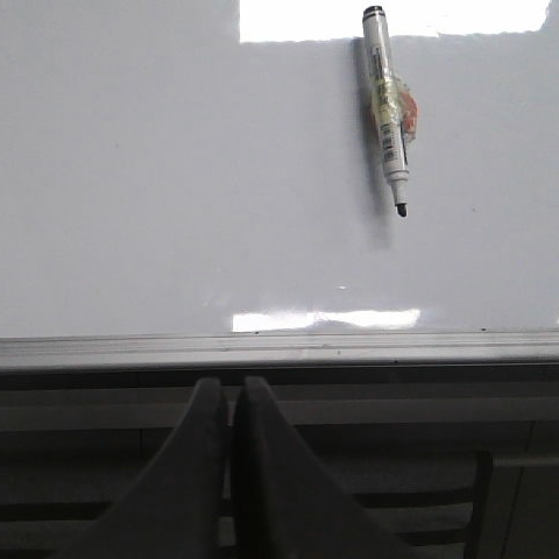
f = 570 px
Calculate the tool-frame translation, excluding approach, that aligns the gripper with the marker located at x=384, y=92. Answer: right: 9.7 cm, up: 4.2 cm
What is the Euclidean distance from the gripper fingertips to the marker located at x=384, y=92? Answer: 28.3 cm
